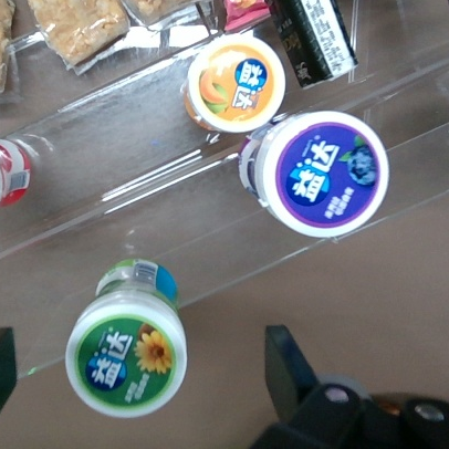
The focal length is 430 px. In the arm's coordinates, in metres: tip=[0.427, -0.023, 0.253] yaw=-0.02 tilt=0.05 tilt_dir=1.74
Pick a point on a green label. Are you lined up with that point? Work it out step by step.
Green label: at (127, 353)
Where the gripper would land: (150, 295)
Gap right in the image ≈ -0.011 m
Gap up in the image ≈ -0.024 m
Image right, in the arm's axes = (cos(yaw), sin(yaw)) = (cos(-0.02), sin(-0.02)) = (1.000, -0.020)
Image up, in the arm's axes = (-sin(yaw), cos(yaw)) = (0.020, 1.000)
Move = gap right × image right + gap up × image up = -0.011 × (1.000, -0.020) + (-0.024) × (0.020, 1.000) = (-0.011, -0.024) m
New position = tip + move = (0.427, -0.023) + (-0.011, -0.024) = (0.416, -0.047) m
Distance to move = √((-0.011)² + (-0.024)²) = 0.026 m
Lined up (within 0.02 m)? 0.026 ≥ 0.02, so no
